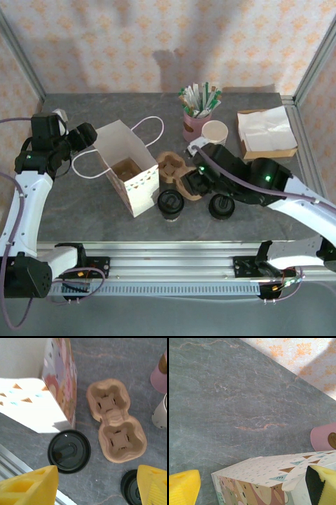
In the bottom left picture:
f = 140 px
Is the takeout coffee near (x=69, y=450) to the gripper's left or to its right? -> left
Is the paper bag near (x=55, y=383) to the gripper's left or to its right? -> left
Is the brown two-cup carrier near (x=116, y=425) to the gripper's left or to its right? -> right
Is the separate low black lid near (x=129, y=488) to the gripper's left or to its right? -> right
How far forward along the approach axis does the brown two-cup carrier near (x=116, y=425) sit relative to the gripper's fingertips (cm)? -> 22.7 cm
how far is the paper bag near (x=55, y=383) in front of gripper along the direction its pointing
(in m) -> 0.125 m
